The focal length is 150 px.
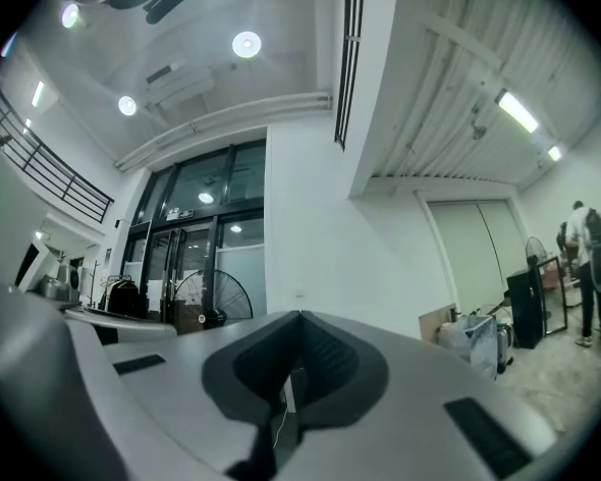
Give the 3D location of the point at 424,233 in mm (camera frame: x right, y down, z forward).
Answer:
(1673, -84, 1737)

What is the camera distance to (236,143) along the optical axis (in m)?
3.159

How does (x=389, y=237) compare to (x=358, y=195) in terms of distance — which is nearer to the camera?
(x=389, y=237)

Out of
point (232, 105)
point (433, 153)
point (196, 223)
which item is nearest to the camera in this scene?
point (433, 153)

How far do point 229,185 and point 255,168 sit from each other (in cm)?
63.6

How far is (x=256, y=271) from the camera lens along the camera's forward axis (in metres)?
2.090

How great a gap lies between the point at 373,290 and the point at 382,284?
0.132 m

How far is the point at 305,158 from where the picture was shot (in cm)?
234.6

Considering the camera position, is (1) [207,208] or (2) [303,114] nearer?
(1) [207,208]

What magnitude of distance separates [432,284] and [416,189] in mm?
1406

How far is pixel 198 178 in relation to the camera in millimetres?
3005

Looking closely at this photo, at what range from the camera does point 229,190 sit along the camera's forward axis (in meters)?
2.813

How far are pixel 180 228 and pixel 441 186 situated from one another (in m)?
4.580

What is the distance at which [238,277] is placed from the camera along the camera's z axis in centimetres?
208.3

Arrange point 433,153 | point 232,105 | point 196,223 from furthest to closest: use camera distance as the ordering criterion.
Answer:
1. point 232,105
2. point 196,223
3. point 433,153

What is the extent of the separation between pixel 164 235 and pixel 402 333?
4.096m

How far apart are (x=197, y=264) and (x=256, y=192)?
161.8cm

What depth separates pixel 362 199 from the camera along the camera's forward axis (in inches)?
78.30

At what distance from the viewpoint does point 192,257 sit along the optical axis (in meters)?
2.251

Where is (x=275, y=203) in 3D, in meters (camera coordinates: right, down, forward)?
(-0.348, -0.517, 2.079)

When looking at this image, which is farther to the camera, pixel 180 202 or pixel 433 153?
pixel 180 202

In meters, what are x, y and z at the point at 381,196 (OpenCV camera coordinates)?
(1.155, -0.631, 1.986)

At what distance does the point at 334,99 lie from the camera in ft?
7.817
